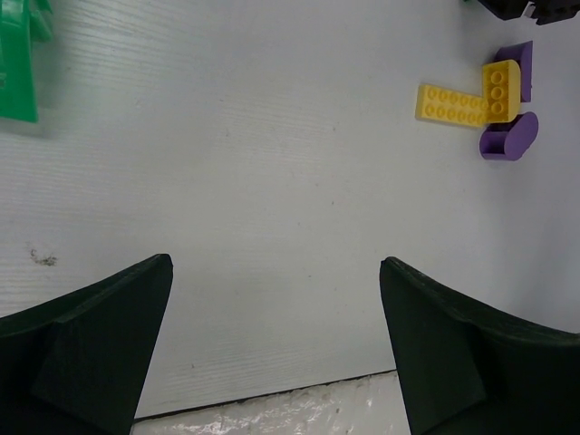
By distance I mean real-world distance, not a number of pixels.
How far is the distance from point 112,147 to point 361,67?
0.223m

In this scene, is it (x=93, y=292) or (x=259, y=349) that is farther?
(x=259, y=349)

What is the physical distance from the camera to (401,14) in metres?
0.330

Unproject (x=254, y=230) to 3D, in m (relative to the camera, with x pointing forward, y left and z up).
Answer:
(0.307, 0.028, -0.007)

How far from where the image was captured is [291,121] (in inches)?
11.92

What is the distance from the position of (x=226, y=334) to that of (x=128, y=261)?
0.107 m

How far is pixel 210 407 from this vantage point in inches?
12.70

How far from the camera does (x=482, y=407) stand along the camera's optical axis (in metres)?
0.071

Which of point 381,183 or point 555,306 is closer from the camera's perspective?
point 381,183

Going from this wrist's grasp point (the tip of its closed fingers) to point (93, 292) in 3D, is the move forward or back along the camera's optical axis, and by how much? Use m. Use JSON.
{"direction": "back", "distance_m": 0.049}

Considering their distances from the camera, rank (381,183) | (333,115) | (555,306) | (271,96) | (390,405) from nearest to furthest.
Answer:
(271,96)
(333,115)
(381,183)
(390,405)
(555,306)

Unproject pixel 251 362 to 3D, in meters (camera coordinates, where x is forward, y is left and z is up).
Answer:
(0.331, 0.033, -0.130)

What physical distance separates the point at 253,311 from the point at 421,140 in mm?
244

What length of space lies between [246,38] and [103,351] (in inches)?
9.93

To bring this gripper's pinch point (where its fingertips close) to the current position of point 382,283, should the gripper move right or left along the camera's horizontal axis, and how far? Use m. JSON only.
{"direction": "right", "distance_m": 0.044}

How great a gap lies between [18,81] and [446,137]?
0.374 m

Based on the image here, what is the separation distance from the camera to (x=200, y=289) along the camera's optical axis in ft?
0.970

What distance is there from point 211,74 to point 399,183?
0.213 metres

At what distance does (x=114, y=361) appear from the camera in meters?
0.101

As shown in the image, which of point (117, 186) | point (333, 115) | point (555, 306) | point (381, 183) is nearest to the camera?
point (117, 186)

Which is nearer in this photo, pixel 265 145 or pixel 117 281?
pixel 117 281

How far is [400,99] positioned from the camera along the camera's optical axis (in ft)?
1.142

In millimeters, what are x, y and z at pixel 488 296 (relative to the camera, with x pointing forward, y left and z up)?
(475, -274, -100)

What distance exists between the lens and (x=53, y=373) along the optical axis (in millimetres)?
75

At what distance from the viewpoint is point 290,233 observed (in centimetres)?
32.3

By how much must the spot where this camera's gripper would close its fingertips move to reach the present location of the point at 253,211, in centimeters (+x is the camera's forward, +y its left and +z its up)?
(15.4, 2.3, 2.7)

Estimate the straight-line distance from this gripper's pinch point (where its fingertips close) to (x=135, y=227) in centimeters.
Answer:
15.8
